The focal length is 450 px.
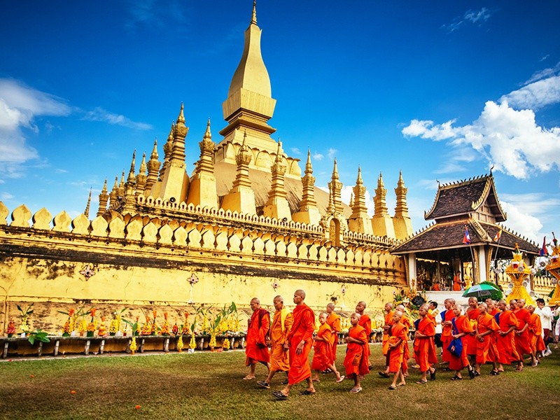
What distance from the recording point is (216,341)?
1126 centimetres

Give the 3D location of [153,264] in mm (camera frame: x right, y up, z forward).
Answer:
(-3641, -1563, 12938)

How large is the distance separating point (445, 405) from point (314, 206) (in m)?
18.7

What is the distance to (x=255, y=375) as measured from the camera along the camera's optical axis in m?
8.14

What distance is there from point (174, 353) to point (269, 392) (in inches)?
154

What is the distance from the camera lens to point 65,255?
1173 cm

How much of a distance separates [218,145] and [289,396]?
24.5 m

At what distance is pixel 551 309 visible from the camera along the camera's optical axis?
14.3 meters

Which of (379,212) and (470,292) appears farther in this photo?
(379,212)

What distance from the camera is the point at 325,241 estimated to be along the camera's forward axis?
21109 mm

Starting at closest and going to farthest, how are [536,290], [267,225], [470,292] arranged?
[470,292], [267,225], [536,290]

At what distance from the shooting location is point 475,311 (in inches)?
370

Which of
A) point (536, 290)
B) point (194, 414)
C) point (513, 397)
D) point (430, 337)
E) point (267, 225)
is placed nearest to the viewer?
point (194, 414)

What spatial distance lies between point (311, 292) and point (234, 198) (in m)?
7.74

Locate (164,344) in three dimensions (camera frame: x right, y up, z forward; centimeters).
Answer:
(-266, -308, 1031)

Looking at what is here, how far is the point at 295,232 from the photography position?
21.6 m

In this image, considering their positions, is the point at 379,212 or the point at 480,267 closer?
the point at 480,267

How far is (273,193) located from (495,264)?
11068mm

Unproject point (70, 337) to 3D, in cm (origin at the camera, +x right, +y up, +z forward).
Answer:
(-424, -259, 909)

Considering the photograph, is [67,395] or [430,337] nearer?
[67,395]

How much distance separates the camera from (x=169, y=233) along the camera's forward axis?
1354cm

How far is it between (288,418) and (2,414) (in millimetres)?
3109

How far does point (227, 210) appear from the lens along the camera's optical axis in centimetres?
2111
